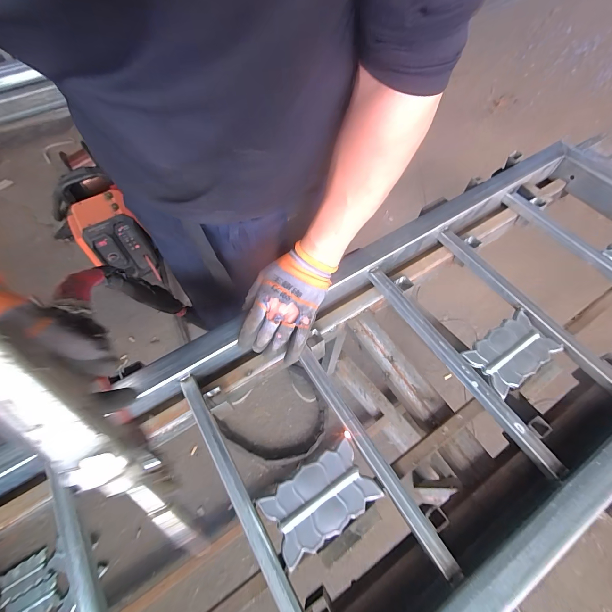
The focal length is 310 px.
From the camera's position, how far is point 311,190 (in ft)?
1.461

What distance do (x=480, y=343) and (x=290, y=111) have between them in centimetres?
42.1

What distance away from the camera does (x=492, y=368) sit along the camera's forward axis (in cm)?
45.0

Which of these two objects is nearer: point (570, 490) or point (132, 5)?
point (132, 5)

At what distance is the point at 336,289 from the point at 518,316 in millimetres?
295

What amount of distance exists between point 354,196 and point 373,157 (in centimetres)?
5.1

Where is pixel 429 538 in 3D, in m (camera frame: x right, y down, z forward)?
(0.139, 0.262, 0.345)

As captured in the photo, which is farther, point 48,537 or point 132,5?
point 48,537

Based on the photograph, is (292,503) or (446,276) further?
(446,276)

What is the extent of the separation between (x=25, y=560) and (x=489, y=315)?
1.973 meters

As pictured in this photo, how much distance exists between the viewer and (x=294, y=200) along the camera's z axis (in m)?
0.459

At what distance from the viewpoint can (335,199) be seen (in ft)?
1.162

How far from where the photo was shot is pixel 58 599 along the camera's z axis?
0.958m

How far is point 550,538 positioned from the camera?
0.332 meters

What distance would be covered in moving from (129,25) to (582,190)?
2.793 ft

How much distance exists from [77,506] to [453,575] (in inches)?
17.48

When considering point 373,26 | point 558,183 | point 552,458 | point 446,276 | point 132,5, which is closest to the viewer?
point 132,5

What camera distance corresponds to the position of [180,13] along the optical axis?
16.8cm

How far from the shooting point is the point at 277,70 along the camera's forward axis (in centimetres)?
19.8

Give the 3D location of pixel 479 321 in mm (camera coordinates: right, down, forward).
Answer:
(817, 74, 1445)

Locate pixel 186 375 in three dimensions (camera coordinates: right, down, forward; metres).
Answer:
(-0.172, 0.101, 0.444)

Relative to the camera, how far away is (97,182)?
4.687ft

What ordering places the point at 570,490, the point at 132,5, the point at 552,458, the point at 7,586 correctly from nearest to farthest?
the point at 132,5
the point at 570,490
the point at 552,458
the point at 7,586
